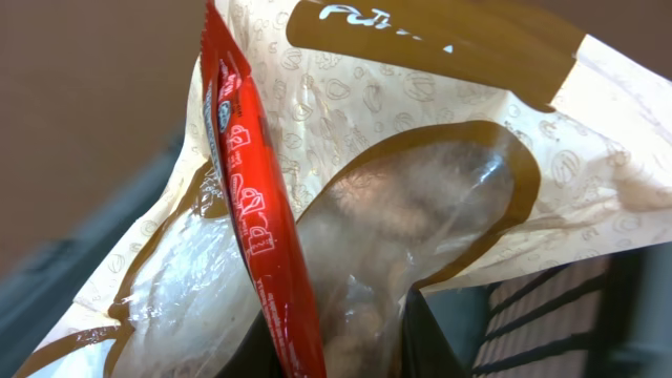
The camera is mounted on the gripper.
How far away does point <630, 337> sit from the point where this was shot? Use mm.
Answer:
The camera is 155 millimetres from point <630, 337>.
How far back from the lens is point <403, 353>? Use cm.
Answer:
Maybe 6.5 centimetres.
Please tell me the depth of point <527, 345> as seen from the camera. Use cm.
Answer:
Estimated at 24.0 centimetres.
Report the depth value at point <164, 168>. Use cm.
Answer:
I'd say 23.5 centimetres.
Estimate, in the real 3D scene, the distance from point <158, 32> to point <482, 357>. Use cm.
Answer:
Around 42.6 centimetres.
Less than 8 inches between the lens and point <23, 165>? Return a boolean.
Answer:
False
